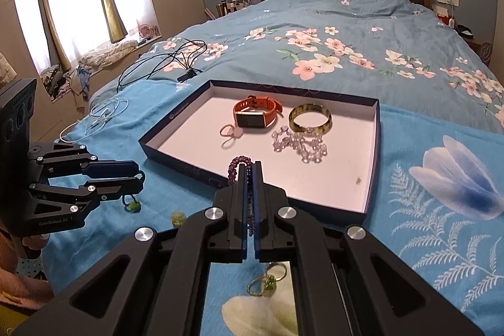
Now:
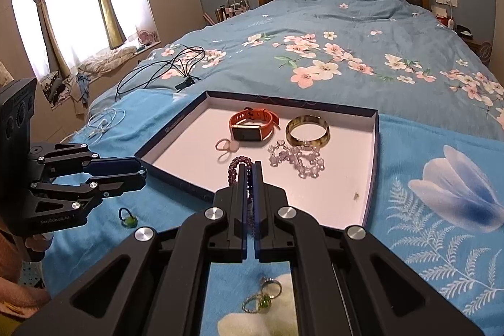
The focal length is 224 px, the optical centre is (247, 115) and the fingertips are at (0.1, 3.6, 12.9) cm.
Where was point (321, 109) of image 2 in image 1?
[323, 98]
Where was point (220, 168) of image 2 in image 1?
[224, 153]
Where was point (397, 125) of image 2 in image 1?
[398, 115]
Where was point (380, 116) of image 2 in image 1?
[381, 106]
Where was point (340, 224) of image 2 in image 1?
[343, 205]
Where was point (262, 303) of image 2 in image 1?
[268, 285]
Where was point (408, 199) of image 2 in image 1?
[409, 185]
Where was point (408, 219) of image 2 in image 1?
[410, 204]
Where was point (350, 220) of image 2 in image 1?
[352, 204]
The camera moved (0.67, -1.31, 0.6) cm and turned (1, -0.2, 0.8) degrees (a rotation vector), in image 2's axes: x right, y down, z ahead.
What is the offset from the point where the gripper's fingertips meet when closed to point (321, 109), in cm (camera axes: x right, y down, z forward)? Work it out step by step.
Match in image 1: (323, 98)
Lens distortion: small
With the camera's turn undone = (323, 98) rotated by (-1, 0.2, -0.8) degrees = (324, 101)
Parallax in y = 101 - 109 = -8 px, too small to triangulate
Estimated depth ≈ 31.5 cm
Right of the camera ≈ 10.9 cm
Down from the camera ≈ -0.9 cm
From the fingertips = (right, down, depth) - fingertips = (10.9, -0.9, 31.5) - (0.1, 3.6, 12.9) = (10.8, -4.5, 18.6) cm
If I closed now, would that point be between the fingertips? no
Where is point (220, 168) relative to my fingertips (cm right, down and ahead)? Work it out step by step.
Match in image 1: (224, 153)
Lens distortion: small
With the camera's turn undone = (224, 153) rotated by (-1, 0.2, -0.8) degrees = (225, 157)
Parallax in y = 157 - 168 = -11 px
Pixels from centre = 157 - 115 = 42 px
Depth = (focal length × move down - pixels from centre × move ahead) / parallax = (224 × (-1.31) - 42 × 0.6) / (-11) = (-293.44 - 25.2) / (-11) = -318.64 / (-11) = 29.0 cm
Right of the camera ≈ -3.6 cm
Down from the camera ≈ 7.0 cm
From the fingertips = (right, down, depth) - fingertips = (-3.6, 7.0, 29.0) - (0.1, 3.6, 12.9) = (-3.7, 3.4, 16.1) cm
If I closed now, would that point be between the fingertips? no
